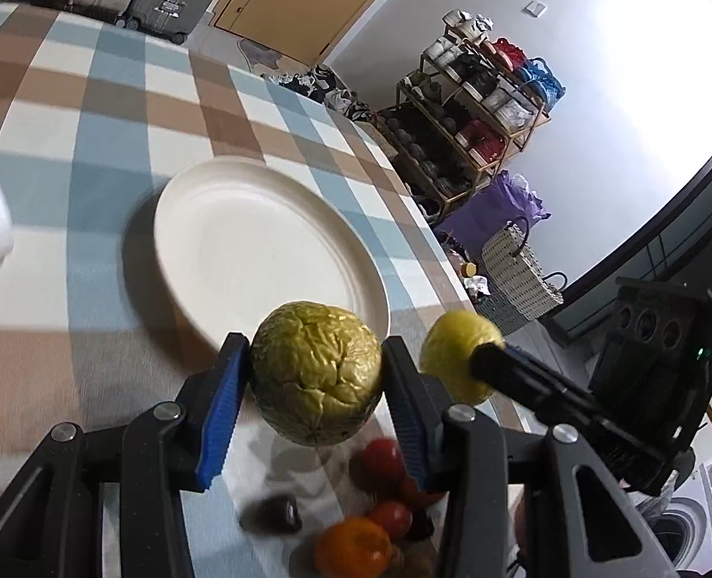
> How far from the camera would you say the spot at <462, 266> is? In inches, please. Digits only.
43
> Give me the range from the camera to the spot at <583, 303>. In inches, please. Digits only.
103
> Along the viewing direction, how far away is the spot at <475, 80>? In inches, please. Digits only.
63
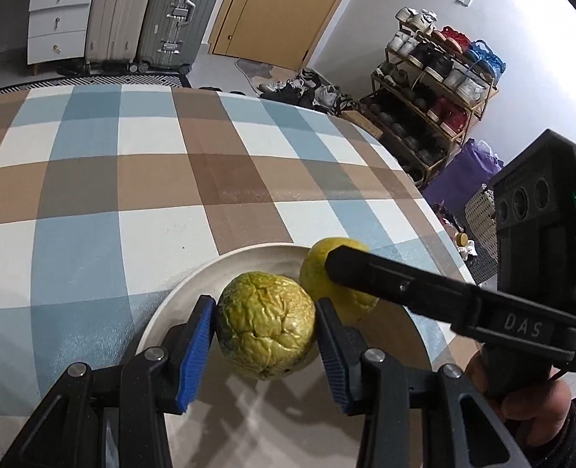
> How far from the camera would you say the spot at <289, 229> is? In inches, please. Digits only.
10
> Give me the range from the camera to the spot at <284, 30>. In inches, please. Digits only.
83
> Along the viewing direction, how far away is the spot at <186, 274>? In inches, please. Digits only.
7
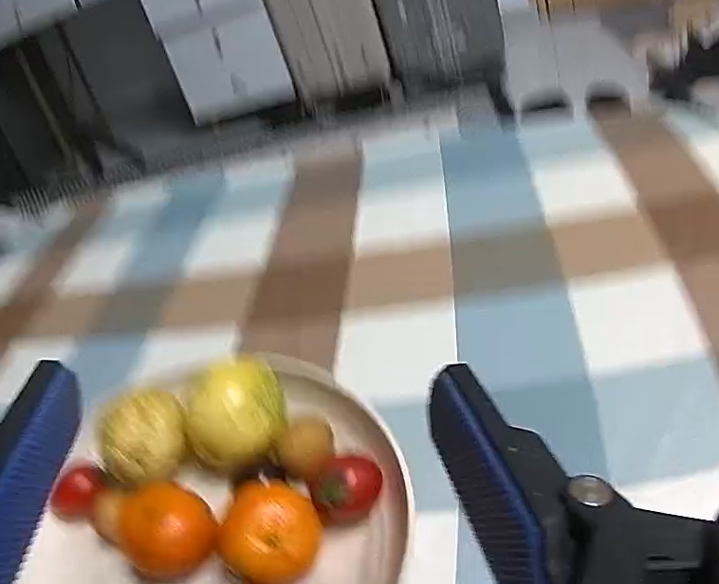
> How far from the camera would you say the spot at <41, 71> is? In inches, please. Digits only.
87
> Give me the range from the camera to the spot at <80, 159>. In inches, please. Digits only.
91
> Along the viewing direction, how far away is the spot at <284, 82>? In inches, please. Digits only.
78
